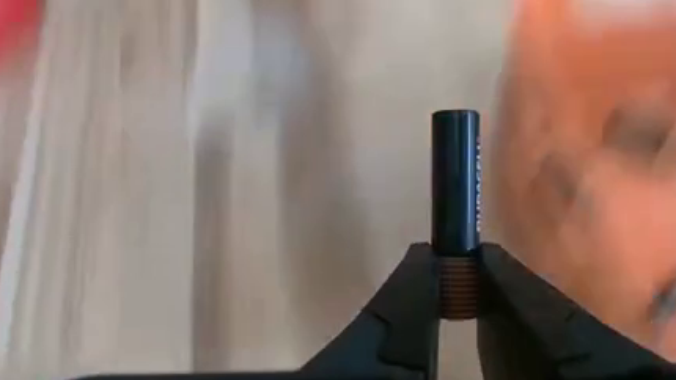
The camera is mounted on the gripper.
**How much farther off is the surface at [371, 14] than the surface at [7, 338] in inches?**
Around 3 in.

**Tell me the distance from the viewpoint to the surface at [573, 121]. Answer in inches.**
Around 11 in.

**camera to the surface at [315, 310] distance pls
Answer in inches.**
Around 10 in.

**The surface at [587, 46] is it farther from camera than the surface at [69, 164]? (yes/no)**
No.

**How far away does the surface at [88, 212] sit from the point where this was shot in inches?**
Around 11 in.

